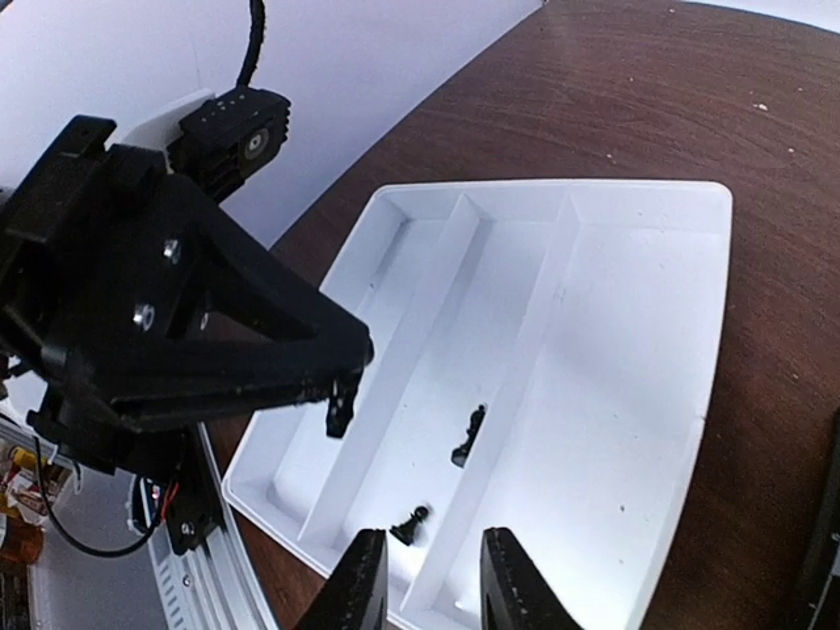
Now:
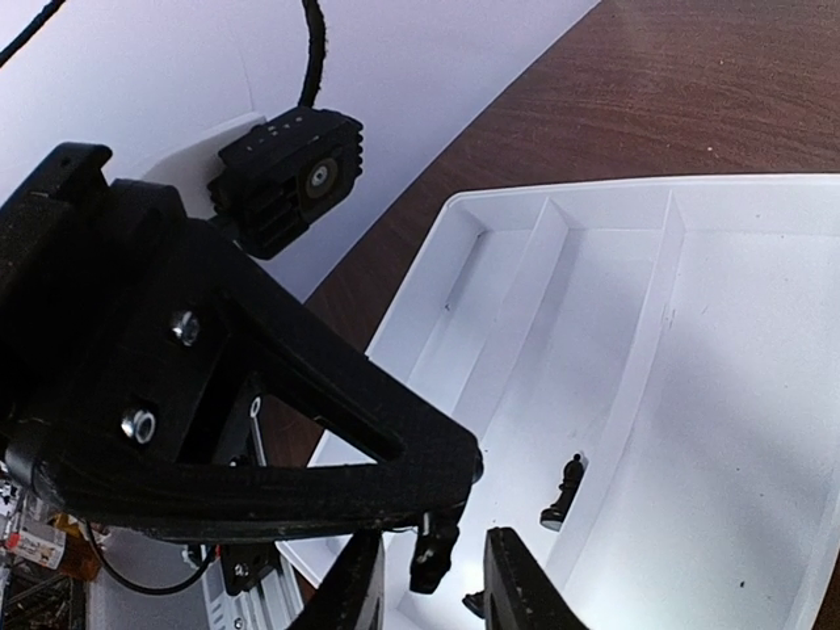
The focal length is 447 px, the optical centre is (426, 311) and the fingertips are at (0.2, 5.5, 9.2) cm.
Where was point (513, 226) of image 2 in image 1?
[432, 216]
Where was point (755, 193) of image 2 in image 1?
[637, 196]
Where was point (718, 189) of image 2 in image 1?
[607, 191]
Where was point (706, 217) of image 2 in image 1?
[597, 213]
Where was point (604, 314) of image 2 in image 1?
[507, 290]
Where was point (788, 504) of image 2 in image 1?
[658, 444]
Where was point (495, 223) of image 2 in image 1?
[416, 213]
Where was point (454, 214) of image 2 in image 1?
[381, 204]
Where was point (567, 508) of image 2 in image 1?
[470, 448]
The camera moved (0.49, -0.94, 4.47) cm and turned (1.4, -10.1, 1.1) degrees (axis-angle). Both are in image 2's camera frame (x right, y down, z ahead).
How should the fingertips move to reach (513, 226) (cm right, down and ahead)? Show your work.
In image 1: (432, 216)
Lens distortion: small
With the camera's turn undone = (432, 216) rotated by (-1.4, 10.1, -1.1) degrees = (510, 225)
Shift in x = 510 - 513 = -3 px, too small to triangulate
Depth ≈ 31.1 cm
Right of the camera ≈ 6.2 cm
Down from the camera ≈ -6.1 cm
Offset = (right, down, depth) - fingertips = (6.2, -6.1, 31.1) - (0.2, 5.5, 9.2) = (6.0, -11.6, 21.9) cm
Between the fingers? no
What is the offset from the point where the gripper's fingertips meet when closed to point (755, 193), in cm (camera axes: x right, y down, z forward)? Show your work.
In image 1: (637, 196)
Lens distortion: too large to triangulate
Depth ≈ 17.1 cm
Right of the camera ≈ 16.0 cm
Down from the camera ≈ -5.8 cm
Offset = (right, down, depth) - fingertips = (16.0, -5.8, 17.1) - (0.2, 5.5, 9.2) = (15.8, -11.3, 7.9) cm
Between the fingers? no
